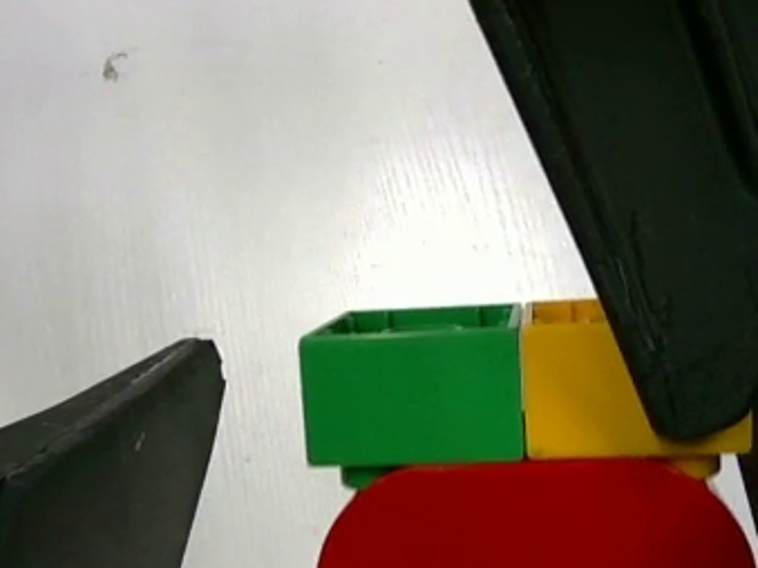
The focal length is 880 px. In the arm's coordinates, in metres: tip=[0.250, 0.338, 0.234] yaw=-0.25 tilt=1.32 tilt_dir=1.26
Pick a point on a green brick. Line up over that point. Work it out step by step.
Green brick: pixel (403, 385)
Where the gripper would land: (468, 359)
Offset right in the image ≈ -0.014 m
Offset up in the image ≈ -0.011 m
Image right, in the arm's axes = (cos(yaw), sin(yaw)) = (cos(-0.25), sin(-0.25)) = (0.969, -0.247)
Image up, in the arm's axes = (-sin(yaw), cos(yaw)) = (0.247, 0.969)
Move = offset right · image right + offset up · image up = -0.014 · (0.969, -0.247) + (-0.011) · (0.247, 0.969) = (-0.016, -0.007) m
New position = tip + move = (0.250, 0.338) + (-0.016, -0.007) = (0.234, 0.331) m
Length of the move = √((-0.016)² + (-0.007)²) = 0.017 m
Lined up before moving (within 0.02 m)? 0.017 < 0.02, so yes
